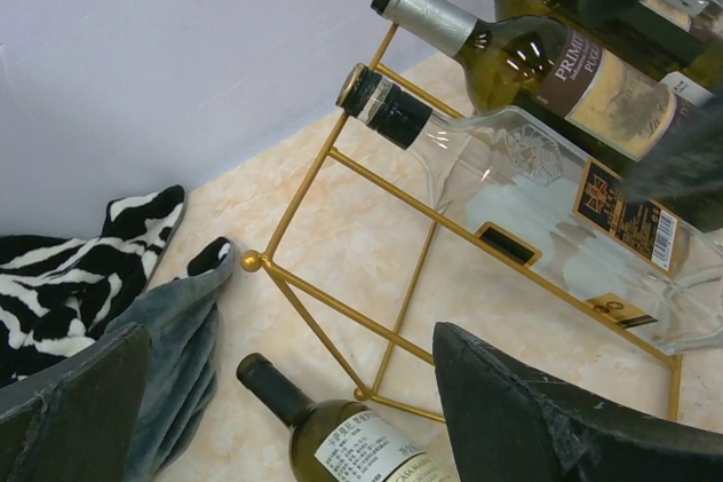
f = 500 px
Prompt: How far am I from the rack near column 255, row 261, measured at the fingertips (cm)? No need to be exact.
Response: 12

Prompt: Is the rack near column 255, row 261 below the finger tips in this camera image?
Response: no

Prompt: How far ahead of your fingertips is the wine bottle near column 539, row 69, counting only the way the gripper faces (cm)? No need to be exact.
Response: 22

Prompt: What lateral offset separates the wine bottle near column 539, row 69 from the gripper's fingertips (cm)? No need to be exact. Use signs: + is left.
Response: -16

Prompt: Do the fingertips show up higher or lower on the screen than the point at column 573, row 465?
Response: higher

